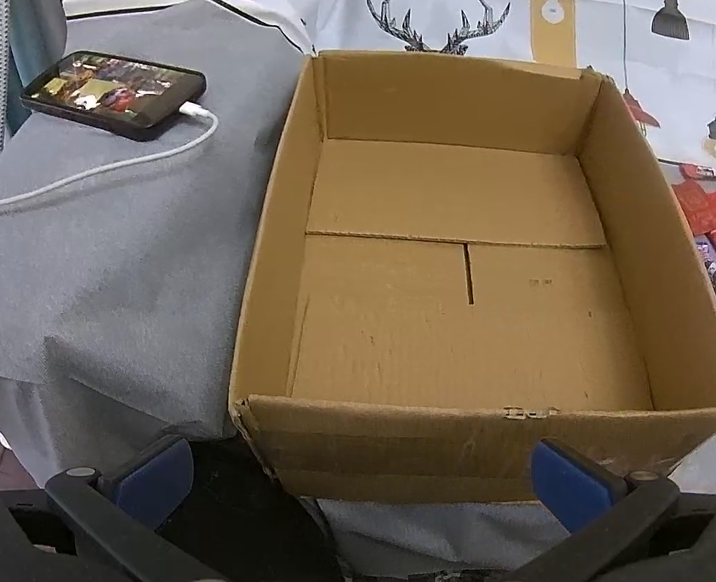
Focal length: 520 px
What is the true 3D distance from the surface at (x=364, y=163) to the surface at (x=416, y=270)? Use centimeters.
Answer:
13.9
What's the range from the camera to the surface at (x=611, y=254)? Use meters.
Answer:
0.425
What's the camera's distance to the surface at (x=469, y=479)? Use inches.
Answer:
11.7
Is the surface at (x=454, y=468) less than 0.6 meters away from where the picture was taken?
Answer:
Yes
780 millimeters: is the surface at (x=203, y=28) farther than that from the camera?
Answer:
No
